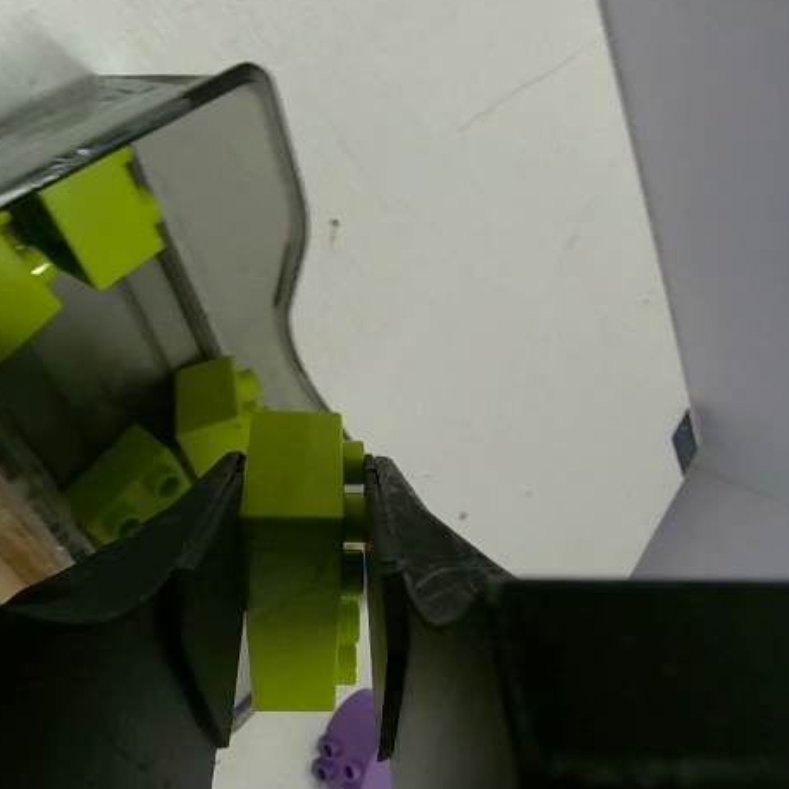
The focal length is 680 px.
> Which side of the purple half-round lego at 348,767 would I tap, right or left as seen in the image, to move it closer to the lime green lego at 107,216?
Right
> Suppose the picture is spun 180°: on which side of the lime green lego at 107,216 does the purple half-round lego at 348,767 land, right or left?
Left
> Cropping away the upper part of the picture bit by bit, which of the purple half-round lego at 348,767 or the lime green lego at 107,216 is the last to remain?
The purple half-round lego
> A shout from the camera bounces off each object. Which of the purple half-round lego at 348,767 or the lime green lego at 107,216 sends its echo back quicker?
The lime green lego
